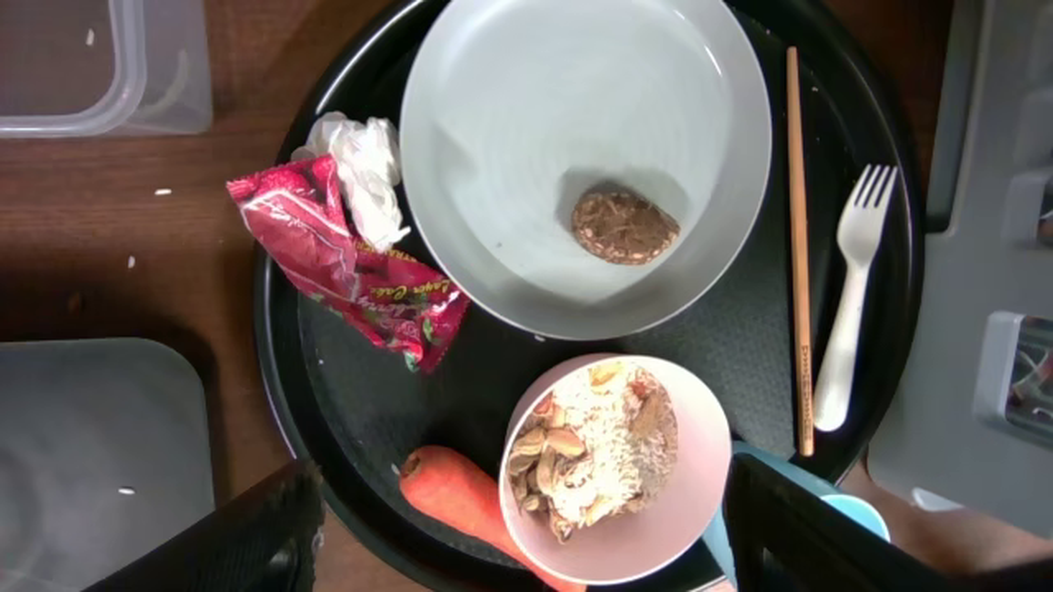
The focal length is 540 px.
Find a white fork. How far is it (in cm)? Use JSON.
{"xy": [861, 224], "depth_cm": 30.9}
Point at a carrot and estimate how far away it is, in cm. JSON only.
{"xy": [448, 487], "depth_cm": 25.7}
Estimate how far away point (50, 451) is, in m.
0.248
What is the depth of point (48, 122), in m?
0.145
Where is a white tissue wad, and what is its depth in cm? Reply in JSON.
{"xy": [359, 145], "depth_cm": 22.4}
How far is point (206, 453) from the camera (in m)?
0.261
